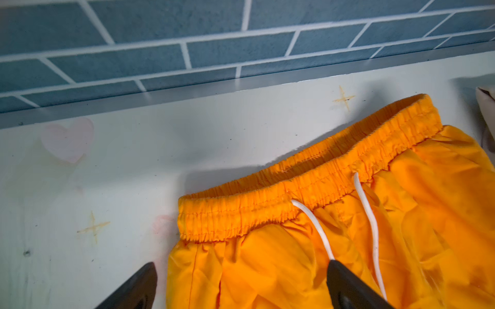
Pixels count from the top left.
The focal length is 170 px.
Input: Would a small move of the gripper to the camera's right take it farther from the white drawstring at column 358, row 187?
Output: No.
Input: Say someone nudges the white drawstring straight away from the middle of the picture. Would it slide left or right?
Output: Right.
